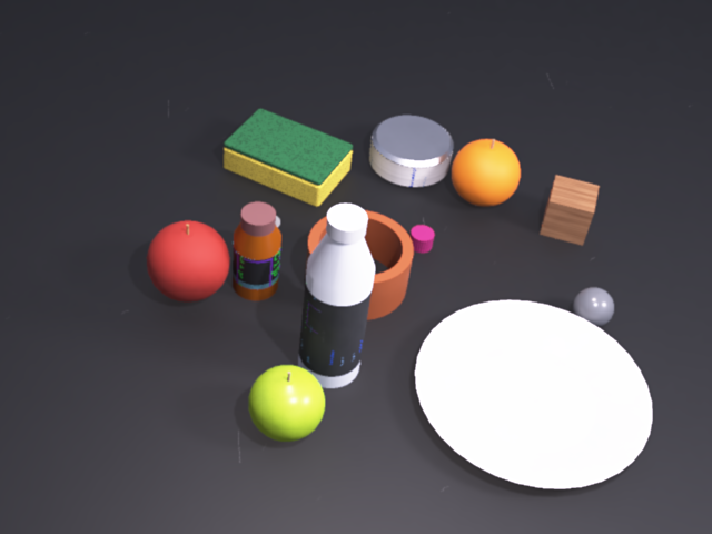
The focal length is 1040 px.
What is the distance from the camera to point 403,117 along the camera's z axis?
109.7cm

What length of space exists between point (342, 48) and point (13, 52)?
1.246 feet

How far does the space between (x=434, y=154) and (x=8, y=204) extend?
1.390ft

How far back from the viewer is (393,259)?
38.13 inches

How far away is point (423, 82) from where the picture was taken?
1208mm

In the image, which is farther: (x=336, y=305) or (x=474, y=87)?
(x=474, y=87)

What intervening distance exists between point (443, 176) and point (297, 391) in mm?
363

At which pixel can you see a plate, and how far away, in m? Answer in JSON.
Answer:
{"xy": [533, 394], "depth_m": 0.887}

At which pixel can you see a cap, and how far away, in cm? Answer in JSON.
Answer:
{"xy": [422, 238], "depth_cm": 99.4}

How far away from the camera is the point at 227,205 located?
1.024 metres

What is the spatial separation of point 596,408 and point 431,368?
0.471ft

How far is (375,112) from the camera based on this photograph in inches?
45.55

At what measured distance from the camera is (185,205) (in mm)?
1017

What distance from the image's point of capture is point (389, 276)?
2.977ft

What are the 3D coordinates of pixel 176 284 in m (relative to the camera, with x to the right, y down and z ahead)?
(-0.154, 0.015, 0.885)

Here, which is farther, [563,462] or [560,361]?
[560,361]

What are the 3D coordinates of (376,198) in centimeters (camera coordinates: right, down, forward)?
(2.1, -6.9, 105.3)

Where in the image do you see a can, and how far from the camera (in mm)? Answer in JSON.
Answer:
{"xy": [411, 151], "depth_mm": 1057}

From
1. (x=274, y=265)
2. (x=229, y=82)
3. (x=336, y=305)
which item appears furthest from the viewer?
(x=229, y=82)

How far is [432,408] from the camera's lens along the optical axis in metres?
0.848

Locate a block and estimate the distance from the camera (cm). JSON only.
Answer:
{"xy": [570, 209], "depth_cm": 100.9}
